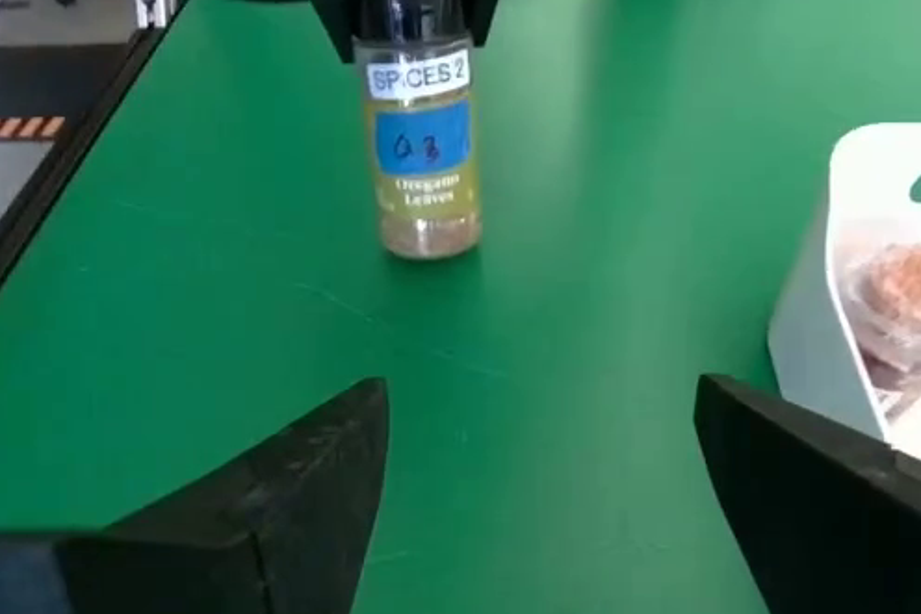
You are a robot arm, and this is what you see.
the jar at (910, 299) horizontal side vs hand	right
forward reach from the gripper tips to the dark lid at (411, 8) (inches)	5
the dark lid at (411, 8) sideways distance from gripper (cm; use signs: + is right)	-3
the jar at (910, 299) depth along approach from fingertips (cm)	7
